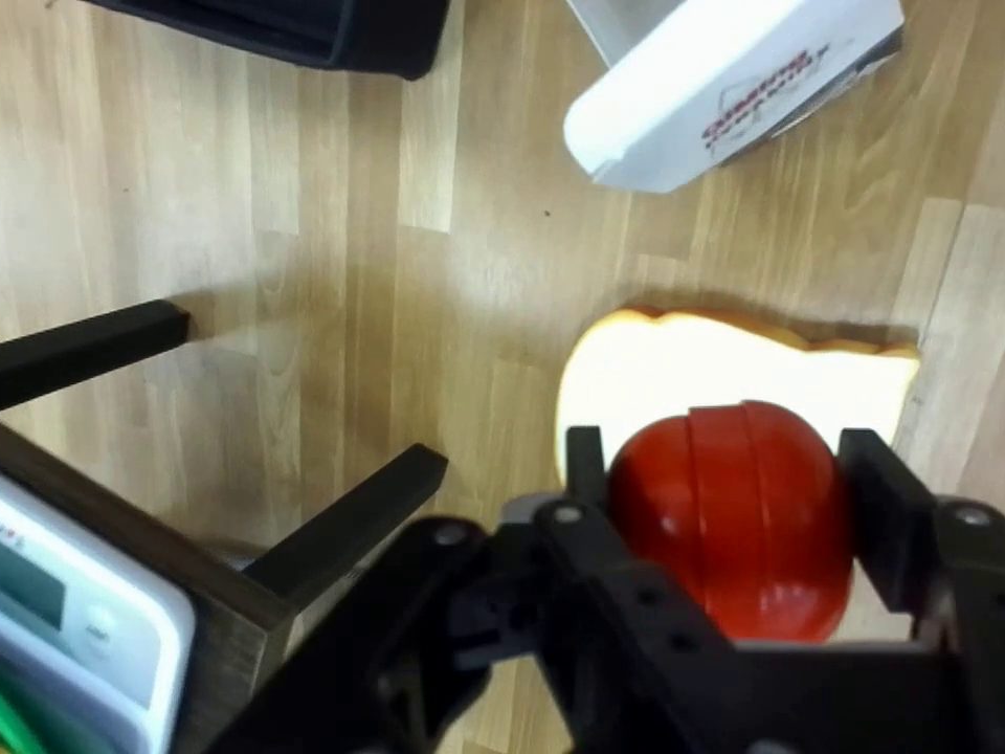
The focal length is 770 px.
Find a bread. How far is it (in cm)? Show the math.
Pixel: (714, 366)
Opposite edges: (557, 397), (918, 359)
Span in the image = √((918 − 557)² + (397 − 359)²) = 363 px
True span ≈ 13.7 cm
Depth = focal length × true span ÷ span in the image = 770 × 13.7 ÷ 363 = 29.1 cm
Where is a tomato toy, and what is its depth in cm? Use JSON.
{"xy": [734, 513], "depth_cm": 13.9}
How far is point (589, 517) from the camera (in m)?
0.122
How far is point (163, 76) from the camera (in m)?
0.364
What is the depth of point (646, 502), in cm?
14.5
